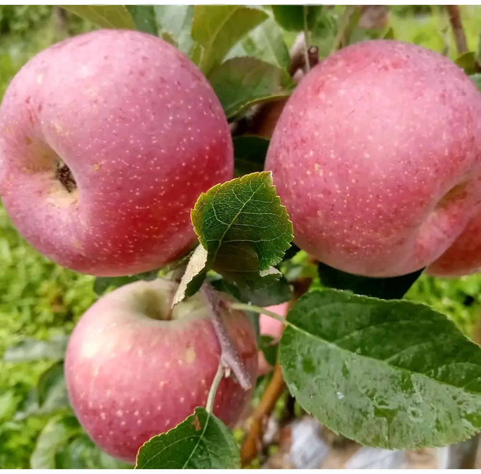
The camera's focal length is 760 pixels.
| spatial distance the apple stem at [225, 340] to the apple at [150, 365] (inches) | 1.1 |
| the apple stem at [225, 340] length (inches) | 1.7 |
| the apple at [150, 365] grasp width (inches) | 2.9 |
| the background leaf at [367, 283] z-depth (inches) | 12.4 |
